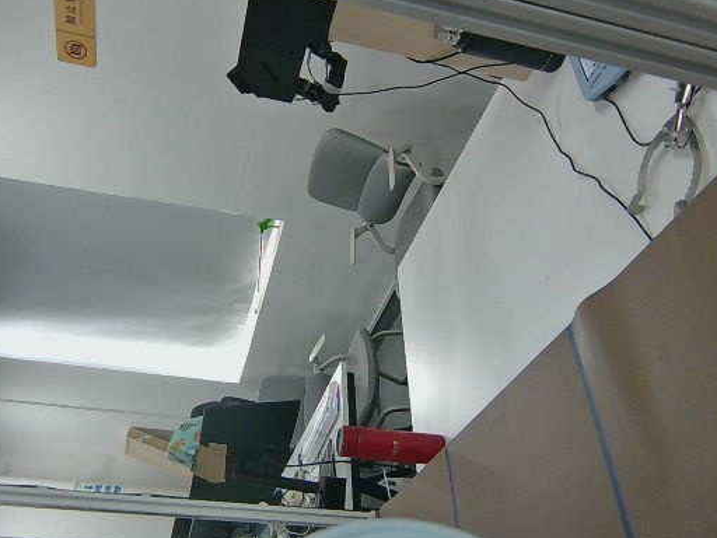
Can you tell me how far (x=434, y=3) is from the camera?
444 millimetres

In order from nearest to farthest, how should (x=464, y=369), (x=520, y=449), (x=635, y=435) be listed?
(x=635, y=435)
(x=520, y=449)
(x=464, y=369)

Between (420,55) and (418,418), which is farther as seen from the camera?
(418,418)

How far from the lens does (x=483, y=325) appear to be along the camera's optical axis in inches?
50.97

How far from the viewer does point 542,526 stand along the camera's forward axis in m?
0.830

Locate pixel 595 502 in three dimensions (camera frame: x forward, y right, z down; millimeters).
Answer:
(739, 264, 260)

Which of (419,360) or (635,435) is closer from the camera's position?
(635,435)

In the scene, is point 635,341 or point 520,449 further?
point 520,449

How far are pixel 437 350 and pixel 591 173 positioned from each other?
24.10 inches

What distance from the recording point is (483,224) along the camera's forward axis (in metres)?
1.358

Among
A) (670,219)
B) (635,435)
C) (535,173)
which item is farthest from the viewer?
(535,173)

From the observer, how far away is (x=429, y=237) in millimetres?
1656

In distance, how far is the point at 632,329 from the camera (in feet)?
2.354

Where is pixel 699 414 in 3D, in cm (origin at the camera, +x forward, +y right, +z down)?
(61.4, 31.4, 13.4)

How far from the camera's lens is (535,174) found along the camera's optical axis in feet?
3.875

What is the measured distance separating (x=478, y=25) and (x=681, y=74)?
170 mm

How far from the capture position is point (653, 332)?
2.251 feet

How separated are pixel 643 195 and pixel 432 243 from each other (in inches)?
30.19

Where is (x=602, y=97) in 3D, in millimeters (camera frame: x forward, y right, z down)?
(1007, 373, -263)

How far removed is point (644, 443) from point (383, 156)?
6.862 feet

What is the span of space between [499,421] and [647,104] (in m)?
0.494

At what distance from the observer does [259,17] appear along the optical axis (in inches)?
44.43

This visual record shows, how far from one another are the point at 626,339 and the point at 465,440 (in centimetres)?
41.6
